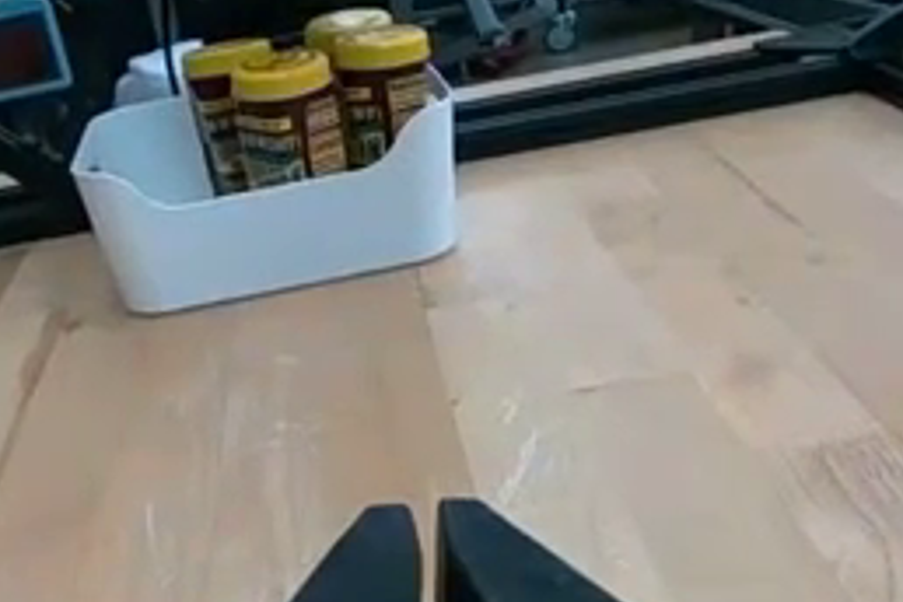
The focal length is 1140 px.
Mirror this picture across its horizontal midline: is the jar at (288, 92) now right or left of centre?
left
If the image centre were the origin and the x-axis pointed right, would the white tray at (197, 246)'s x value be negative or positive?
negative
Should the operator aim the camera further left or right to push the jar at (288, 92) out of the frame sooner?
right
